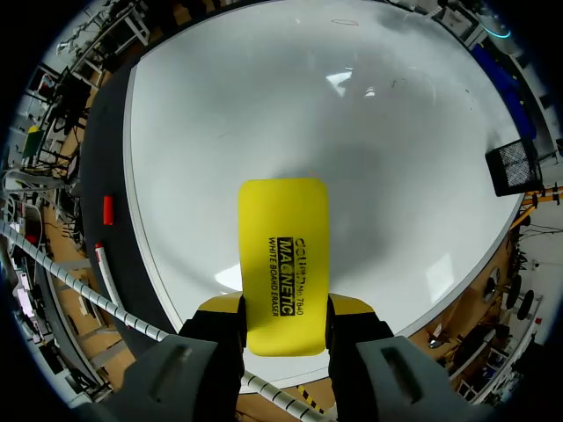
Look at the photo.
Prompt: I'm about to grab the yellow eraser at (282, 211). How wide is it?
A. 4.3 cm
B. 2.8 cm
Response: A. 4.3 cm

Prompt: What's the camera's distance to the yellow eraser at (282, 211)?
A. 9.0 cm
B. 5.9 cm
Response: A. 9.0 cm

